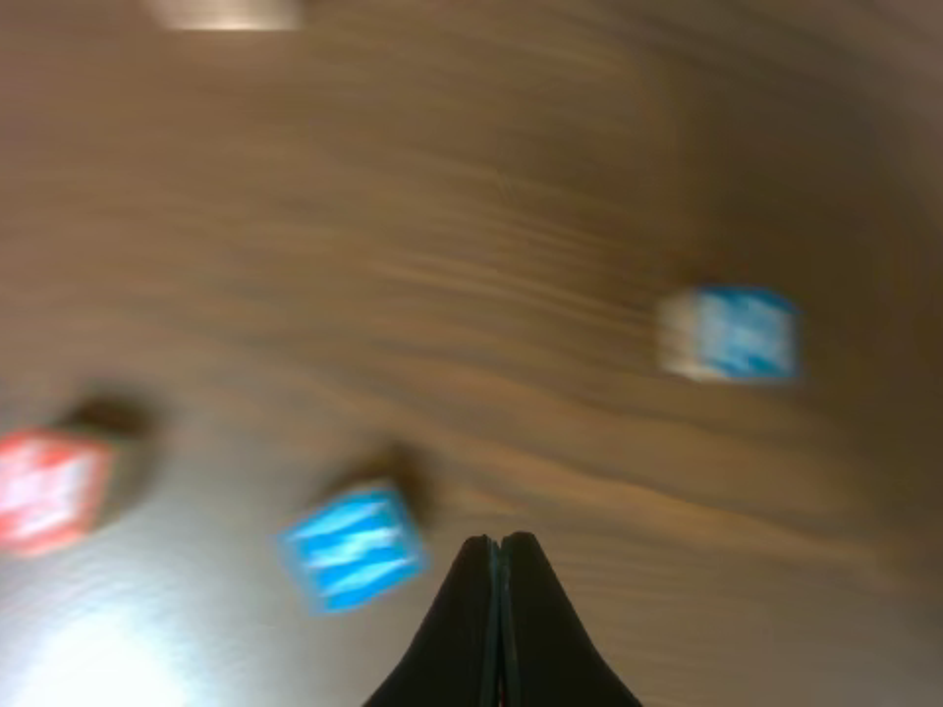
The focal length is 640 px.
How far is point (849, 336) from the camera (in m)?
0.266
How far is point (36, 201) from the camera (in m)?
0.222
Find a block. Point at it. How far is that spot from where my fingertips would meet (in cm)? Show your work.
Where the fingertips would meet: pixel (489, 584), depth: about 9.5 cm
Block: pixel (350, 548), depth: about 20.4 cm
Ahead = object depth - fingertip depth = 20.4 - 9.5 = 10.9 cm
Right of the fingertips: about -4.5 cm
Down from the fingertips: about 2.9 cm
Distance = sqrt(ahead^2 + right^2 + down^2) = sqrt(10.9^2 + (-4.5)^2 + 2.9^2) = 12.1 cm
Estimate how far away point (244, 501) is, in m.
0.226
